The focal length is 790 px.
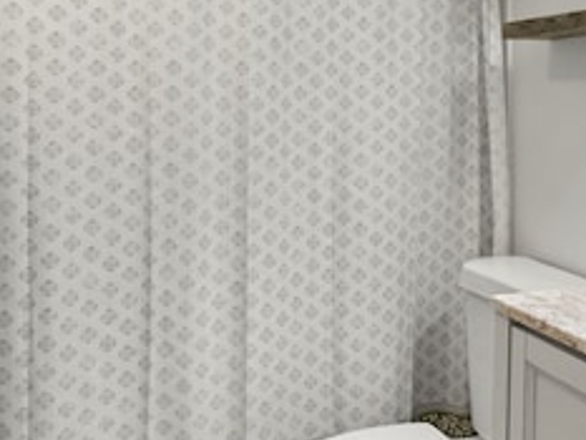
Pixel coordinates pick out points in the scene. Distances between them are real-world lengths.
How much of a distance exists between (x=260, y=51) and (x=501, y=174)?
0.75m

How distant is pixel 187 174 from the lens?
1986mm

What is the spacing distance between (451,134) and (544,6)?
1.42 feet

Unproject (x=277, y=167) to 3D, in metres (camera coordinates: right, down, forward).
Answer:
(-0.03, -0.13, 2.04)

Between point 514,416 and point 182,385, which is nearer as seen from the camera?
point 514,416

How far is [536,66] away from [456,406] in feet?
3.23

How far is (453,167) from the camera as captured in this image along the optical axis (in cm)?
219

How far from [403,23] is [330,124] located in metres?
0.35

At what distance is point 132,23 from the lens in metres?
1.94

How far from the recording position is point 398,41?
2112mm

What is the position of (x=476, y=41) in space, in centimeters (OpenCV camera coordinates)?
(52, -51, 219)

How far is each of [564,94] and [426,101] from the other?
1.26 ft

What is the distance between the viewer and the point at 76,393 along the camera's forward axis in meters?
1.96

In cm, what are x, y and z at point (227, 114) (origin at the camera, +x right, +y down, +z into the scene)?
(-15, -26, 201)

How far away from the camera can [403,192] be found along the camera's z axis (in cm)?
214

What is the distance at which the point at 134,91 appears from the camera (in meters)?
1.96

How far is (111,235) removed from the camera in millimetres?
1963

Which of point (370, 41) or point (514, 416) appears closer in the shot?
point (514, 416)

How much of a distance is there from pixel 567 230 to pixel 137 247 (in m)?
1.05

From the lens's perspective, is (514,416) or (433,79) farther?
(433,79)

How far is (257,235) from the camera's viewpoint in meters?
2.03
